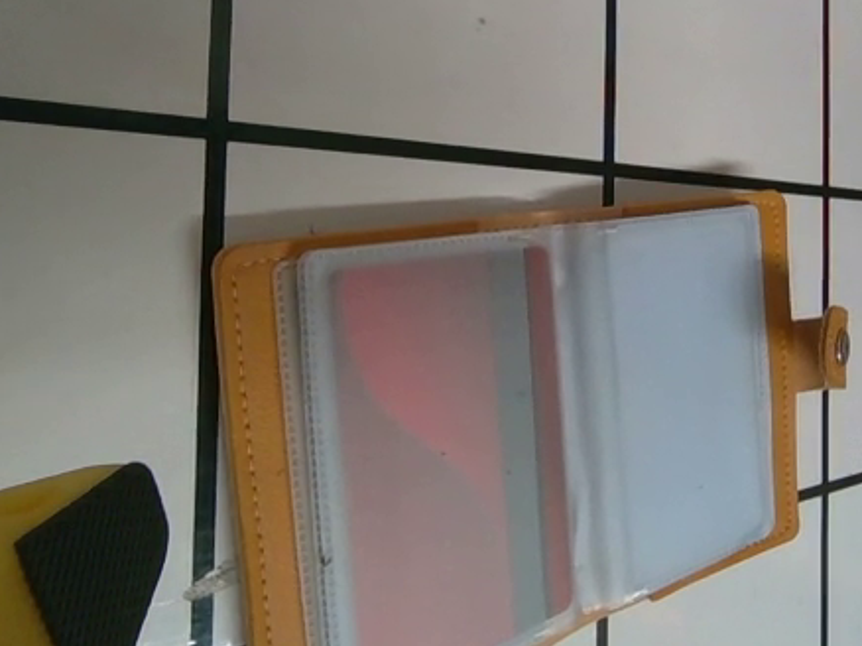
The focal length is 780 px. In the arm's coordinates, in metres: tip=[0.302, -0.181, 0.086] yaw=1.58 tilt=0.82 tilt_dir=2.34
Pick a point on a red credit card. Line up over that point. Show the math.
Red credit card: pixel (431, 453)
Going straight down, the gripper lands at: (316, 420)
Offset right in the image ≈ 0.025 m
Offset up in the image ≈ -0.009 m
Image right, in the arm's axes = (cos(yaw), sin(yaw)) = (cos(1.58), sin(1.58)) = (-0.009, 1.000)
Image up, in the arm's axes = (-sin(yaw), cos(yaw)) = (-1.000, -0.009)
Move = offset right · image right + offset up · image up = 0.025 · (-0.009, 1.000) + (-0.009) · (-1.000, -0.009) = (0.009, 0.025) m
Goal = tip + move = (0.302, -0.181) + (0.009, 0.025) = (0.311, -0.156) m
Length of the move = √(0.009² + 0.025²) = 0.027 m
Already lined up (within 0.02 m)? 0.027 ≥ 0.02, so no
